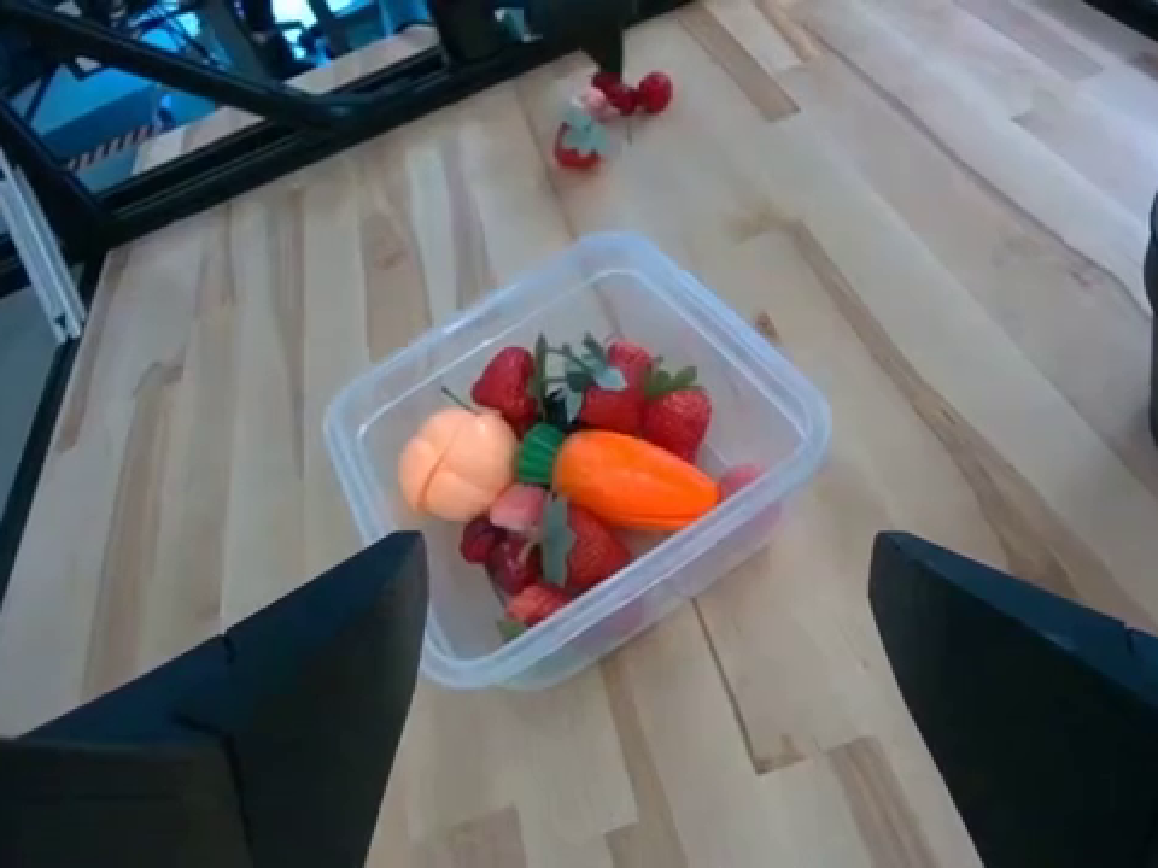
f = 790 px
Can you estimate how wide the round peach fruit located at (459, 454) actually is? 2.0 in
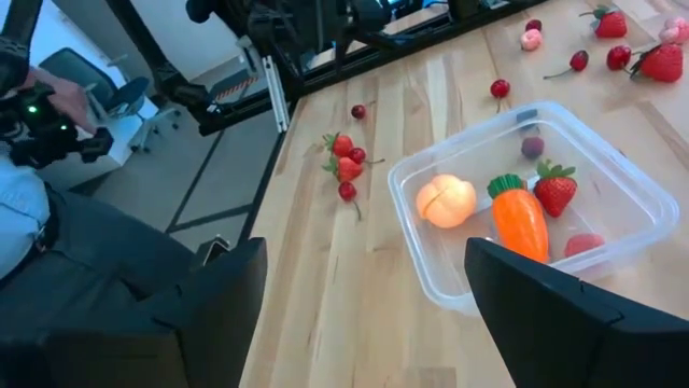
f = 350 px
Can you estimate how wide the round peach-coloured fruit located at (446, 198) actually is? 2.0 in
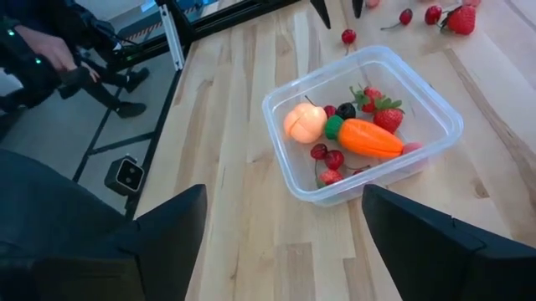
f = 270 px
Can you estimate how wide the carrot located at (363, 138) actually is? 1.5 in
